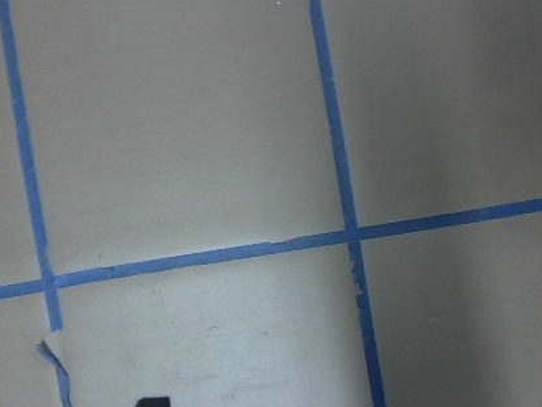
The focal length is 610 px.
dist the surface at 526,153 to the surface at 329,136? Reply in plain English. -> The straight-line distance between the surface at 526,153 and the surface at 329,136 is 6 inches.
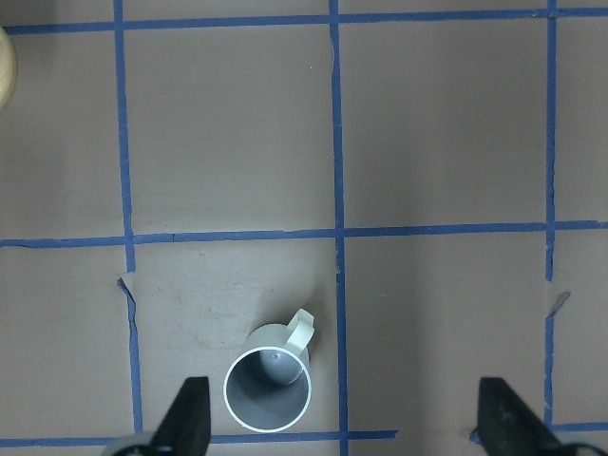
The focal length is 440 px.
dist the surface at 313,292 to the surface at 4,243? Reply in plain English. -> The straight-line distance between the surface at 313,292 and the surface at 4,243 is 14 inches.
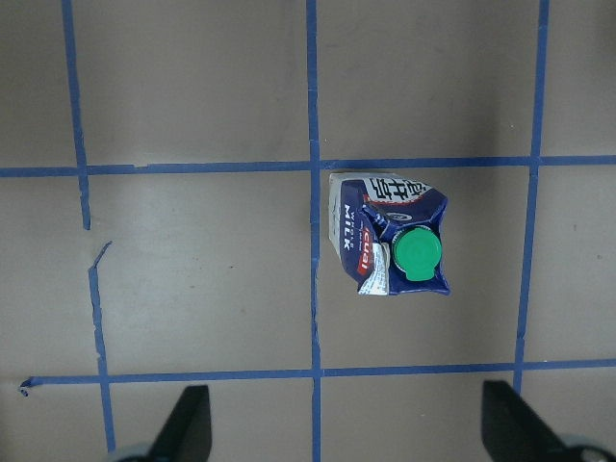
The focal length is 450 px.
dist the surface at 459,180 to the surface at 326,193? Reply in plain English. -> The straight-line distance between the surface at 459,180 and the surface at 326,193 is 6 inches.
